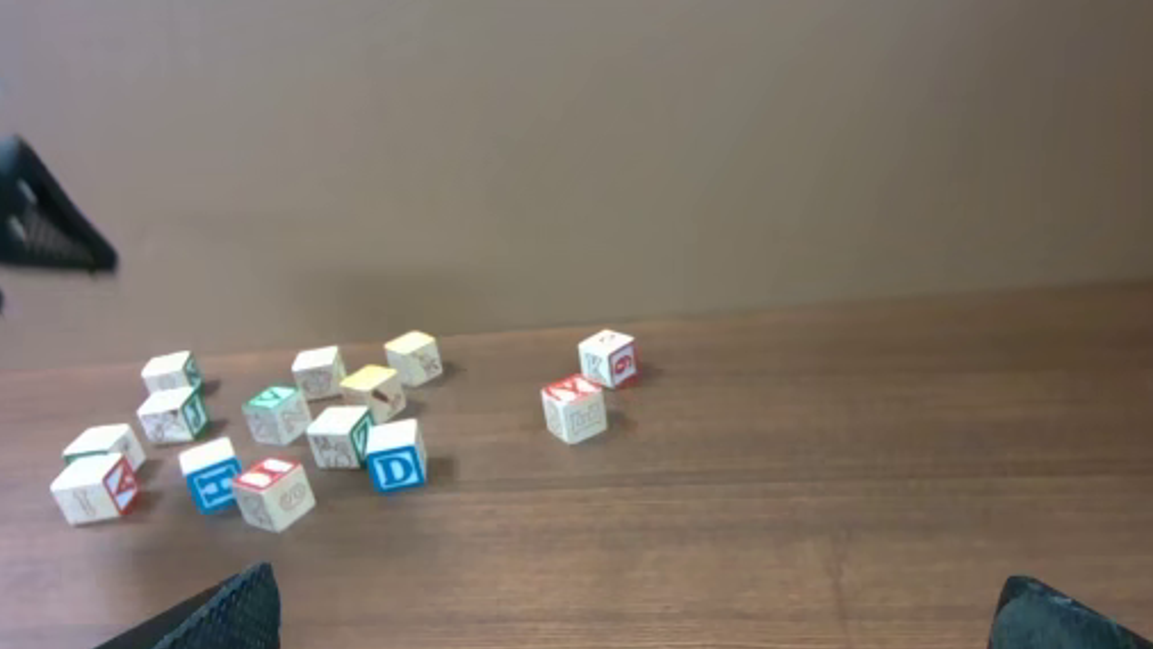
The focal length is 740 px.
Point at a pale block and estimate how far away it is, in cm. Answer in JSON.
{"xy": [575, 401], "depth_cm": 46.4}
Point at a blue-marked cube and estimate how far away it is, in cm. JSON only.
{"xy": [397, 445], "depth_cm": 43.7}
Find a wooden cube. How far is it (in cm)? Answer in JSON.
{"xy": [270, 488], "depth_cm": 41.4}
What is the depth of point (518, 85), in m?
0.558
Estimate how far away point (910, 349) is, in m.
0.534
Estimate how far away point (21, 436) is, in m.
0.564
